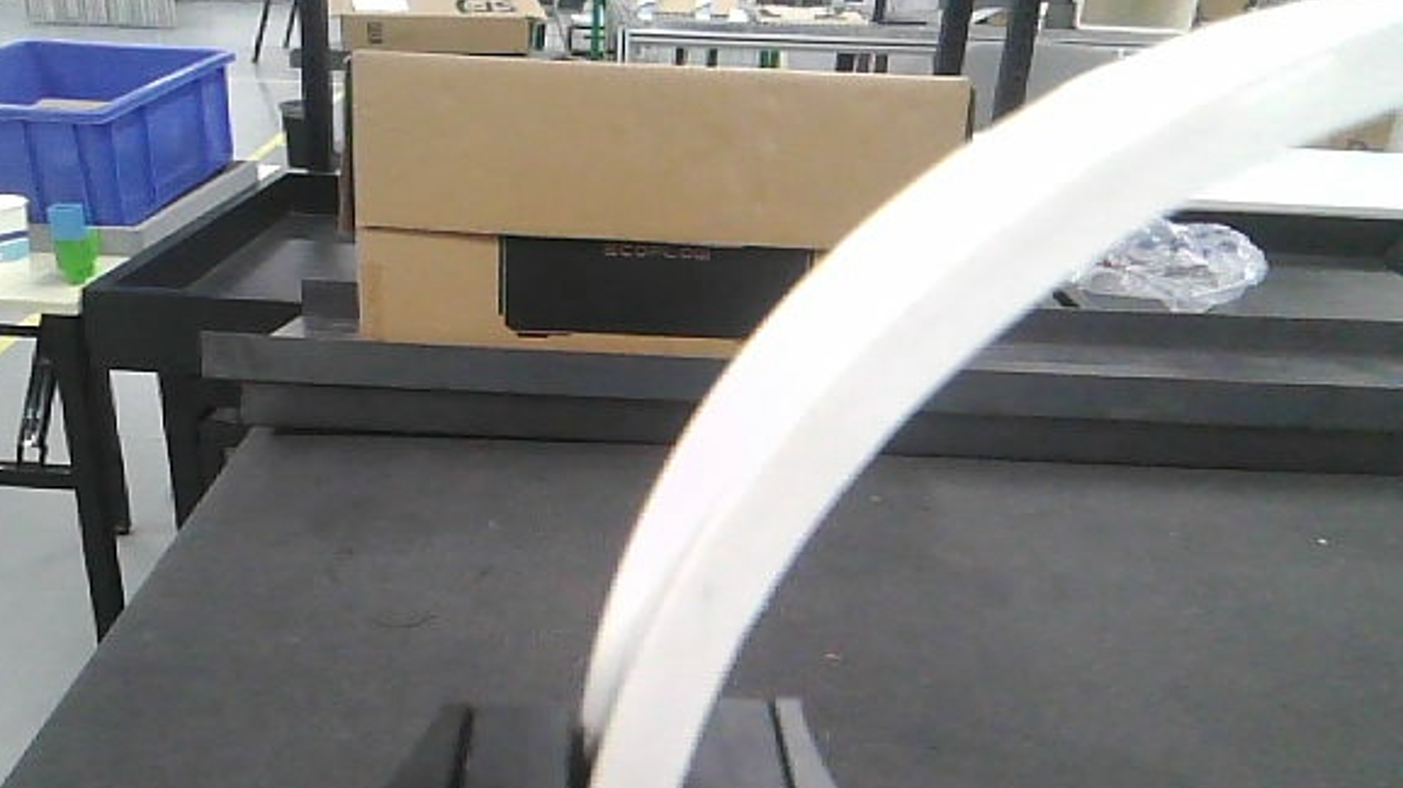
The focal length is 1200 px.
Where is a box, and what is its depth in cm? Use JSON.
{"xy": [579, 207], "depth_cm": 91.0}
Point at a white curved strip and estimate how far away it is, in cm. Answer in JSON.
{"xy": [925, 285], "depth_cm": 8.3}
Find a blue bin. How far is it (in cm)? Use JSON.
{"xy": [108, 127], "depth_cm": 146.2}
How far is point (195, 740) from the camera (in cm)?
62.7
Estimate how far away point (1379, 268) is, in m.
1.863
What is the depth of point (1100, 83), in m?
0.088
